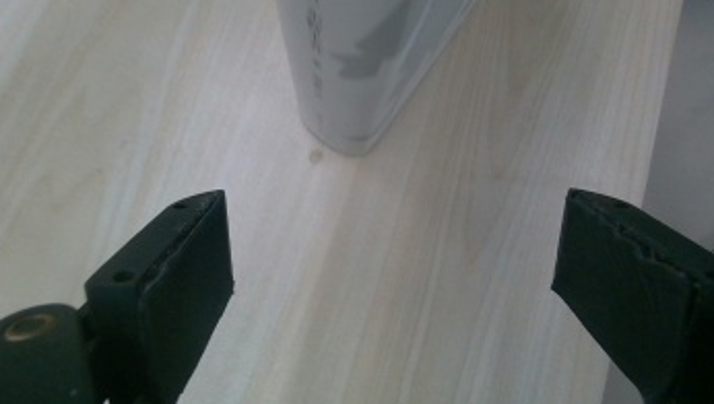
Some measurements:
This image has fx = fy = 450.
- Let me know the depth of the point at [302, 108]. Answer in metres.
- That's 0.186 metres.
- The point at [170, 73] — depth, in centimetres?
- 19.9 centimetres or so.
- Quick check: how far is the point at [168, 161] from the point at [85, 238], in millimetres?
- Around 46 millimetres, point to point.
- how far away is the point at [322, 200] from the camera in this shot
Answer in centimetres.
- Roughly 19.7 centimetres from the viewpoint.
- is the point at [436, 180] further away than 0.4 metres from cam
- no
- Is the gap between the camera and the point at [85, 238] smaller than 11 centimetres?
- no
